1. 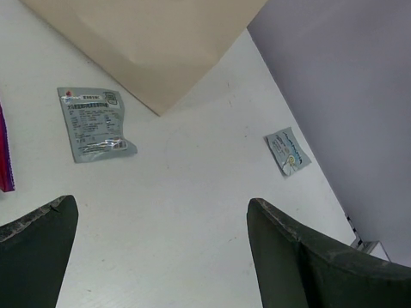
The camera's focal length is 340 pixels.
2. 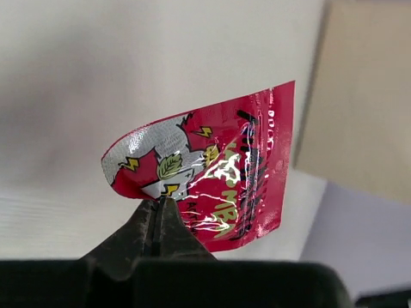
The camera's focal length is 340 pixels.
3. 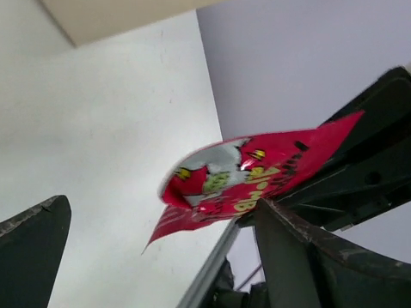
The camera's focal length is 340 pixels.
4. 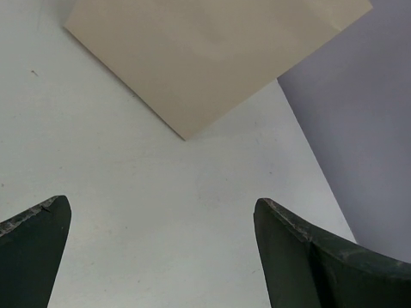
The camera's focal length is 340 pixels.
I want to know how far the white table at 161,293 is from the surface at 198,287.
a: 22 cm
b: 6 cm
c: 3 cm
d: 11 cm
b
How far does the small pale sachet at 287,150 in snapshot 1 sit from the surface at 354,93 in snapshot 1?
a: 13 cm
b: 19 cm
b
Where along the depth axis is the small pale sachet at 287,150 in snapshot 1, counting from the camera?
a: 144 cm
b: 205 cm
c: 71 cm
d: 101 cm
c
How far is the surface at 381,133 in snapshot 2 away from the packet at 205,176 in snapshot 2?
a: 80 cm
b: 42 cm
b
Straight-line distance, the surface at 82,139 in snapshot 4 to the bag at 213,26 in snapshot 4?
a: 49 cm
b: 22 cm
b
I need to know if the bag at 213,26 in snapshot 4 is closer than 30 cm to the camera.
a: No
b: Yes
a
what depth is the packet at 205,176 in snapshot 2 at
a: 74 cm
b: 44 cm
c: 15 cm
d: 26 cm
c
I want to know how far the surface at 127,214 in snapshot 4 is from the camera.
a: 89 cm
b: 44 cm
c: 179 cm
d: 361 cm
b
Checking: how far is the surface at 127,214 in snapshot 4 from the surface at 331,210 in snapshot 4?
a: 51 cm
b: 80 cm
a
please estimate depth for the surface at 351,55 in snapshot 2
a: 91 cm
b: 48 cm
b
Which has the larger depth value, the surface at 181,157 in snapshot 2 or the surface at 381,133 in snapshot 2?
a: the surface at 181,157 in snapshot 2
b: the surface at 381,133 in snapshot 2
b
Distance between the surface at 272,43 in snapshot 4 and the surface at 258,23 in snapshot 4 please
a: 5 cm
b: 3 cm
b
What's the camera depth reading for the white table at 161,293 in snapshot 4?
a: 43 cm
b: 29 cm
a
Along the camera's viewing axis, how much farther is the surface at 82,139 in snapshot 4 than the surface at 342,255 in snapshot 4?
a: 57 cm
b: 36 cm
b
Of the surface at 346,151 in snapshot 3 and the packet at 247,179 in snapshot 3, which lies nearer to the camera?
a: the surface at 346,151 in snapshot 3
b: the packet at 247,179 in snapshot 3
b
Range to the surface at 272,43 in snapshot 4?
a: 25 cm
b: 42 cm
b
